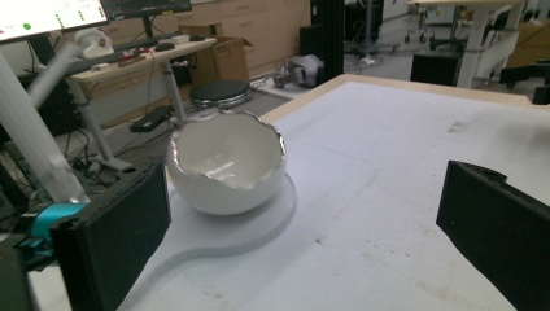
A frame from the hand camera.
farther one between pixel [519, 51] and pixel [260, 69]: pixel [260, 69]
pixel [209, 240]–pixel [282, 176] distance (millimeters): 105
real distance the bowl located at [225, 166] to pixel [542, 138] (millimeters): 506
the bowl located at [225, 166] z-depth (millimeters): 373
